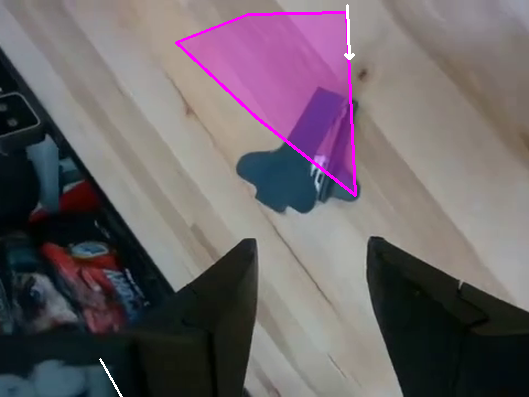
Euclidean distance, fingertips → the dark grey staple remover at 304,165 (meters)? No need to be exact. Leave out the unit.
0.04
